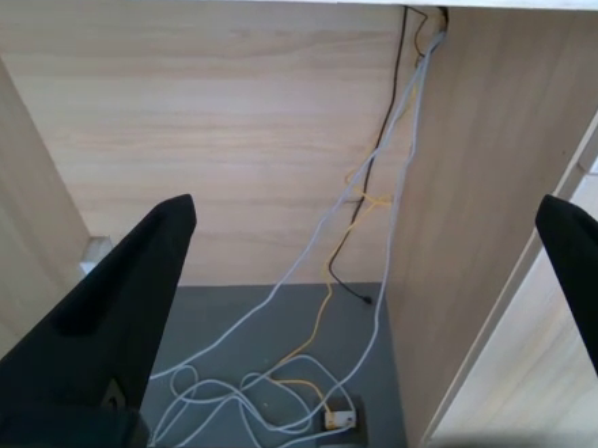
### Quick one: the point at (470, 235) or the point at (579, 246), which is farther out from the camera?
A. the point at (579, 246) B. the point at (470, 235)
B

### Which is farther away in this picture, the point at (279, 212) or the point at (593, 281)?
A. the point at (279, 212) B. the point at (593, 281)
A

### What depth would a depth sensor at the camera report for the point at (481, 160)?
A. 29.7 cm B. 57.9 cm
B

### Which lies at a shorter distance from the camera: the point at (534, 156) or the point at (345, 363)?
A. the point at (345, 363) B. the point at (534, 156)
B

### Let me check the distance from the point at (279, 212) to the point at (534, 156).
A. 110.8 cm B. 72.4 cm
B

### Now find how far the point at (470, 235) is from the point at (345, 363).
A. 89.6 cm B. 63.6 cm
B

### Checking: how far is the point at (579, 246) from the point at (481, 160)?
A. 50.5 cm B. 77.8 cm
A

